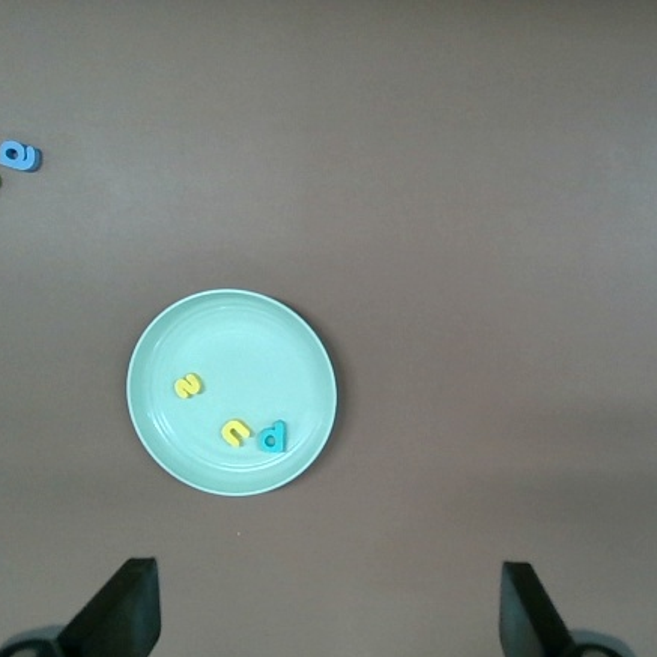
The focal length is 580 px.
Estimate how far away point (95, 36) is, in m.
0.524
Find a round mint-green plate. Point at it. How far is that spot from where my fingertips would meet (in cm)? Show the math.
Where the fingertips would meet: at (335, 575), depth ≈ 16.4 cm
Round mint-green plate: at (260, 364), depth ≈ 56.4 cm
Forward = object depth - fingertip depth = 56.4 - 16.4 = 40.0 cm
Right of the fingertips ≈ -9.8 cm
Down from the fingertips ≈ -5.8 cm
Total distance = sqrt(forward^2 + right^2 + down^2) = sqrt(40.0^2 + (-9.8)^2 + (-5.8)^2) = 41.6 cm
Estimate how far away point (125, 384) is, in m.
0.574
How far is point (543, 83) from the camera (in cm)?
52.4
